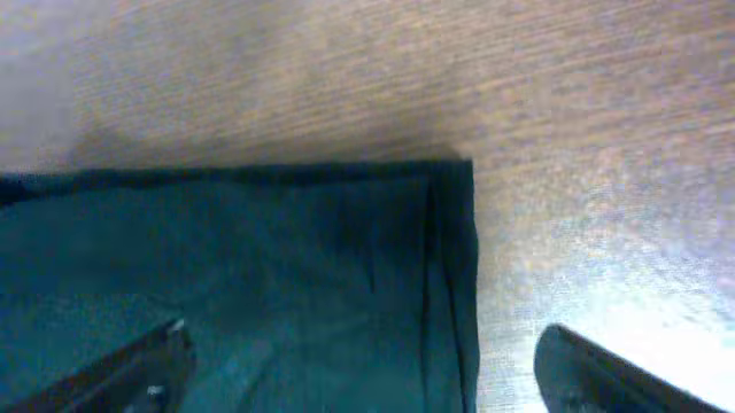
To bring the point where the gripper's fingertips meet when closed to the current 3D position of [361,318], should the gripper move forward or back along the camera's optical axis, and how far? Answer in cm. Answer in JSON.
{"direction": "forward", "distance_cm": 5.5}

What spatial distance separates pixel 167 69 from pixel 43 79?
7.5 cm

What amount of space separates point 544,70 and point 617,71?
2.4cm

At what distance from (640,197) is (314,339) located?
0.432 feet

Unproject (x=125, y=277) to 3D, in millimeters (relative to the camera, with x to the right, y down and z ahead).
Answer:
(-114, 34, 176)

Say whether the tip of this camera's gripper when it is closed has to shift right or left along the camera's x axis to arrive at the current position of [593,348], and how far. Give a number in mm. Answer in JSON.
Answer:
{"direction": "right", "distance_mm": 48}

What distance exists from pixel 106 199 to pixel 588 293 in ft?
0.69

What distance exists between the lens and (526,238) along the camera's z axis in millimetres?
134

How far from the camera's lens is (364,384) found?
0.15 m

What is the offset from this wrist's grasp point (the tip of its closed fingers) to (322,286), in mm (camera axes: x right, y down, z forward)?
(-17, -2, 58)

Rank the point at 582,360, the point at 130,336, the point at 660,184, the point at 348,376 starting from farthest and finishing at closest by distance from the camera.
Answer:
1. the point at 130,336
2. the point at 348,376
3. the point at 660,184
4. the point at 582,360

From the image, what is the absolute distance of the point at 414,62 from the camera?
0.15 m

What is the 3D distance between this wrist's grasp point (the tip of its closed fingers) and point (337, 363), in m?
0.07

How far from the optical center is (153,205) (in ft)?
0.56

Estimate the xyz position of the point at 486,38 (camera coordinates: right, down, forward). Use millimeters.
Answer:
(46, -63, 140)

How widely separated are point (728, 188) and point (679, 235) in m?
0.02

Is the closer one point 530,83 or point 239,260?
point 530,83

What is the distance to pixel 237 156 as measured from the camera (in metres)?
0.16

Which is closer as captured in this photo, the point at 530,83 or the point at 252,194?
the point at 530,83

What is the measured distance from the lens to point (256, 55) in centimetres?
16.1

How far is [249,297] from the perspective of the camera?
0.526 ft

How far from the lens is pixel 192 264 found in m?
0.17

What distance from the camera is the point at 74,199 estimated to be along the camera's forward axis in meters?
0.18

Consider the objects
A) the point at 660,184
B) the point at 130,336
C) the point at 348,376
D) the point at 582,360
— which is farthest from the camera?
the point at 130,336

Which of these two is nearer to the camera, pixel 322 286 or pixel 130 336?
pixel 322 286

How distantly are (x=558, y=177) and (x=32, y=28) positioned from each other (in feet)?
0.85

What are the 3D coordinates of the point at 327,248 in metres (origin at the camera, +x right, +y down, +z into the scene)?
(-0.015, 0.018, 0.152)
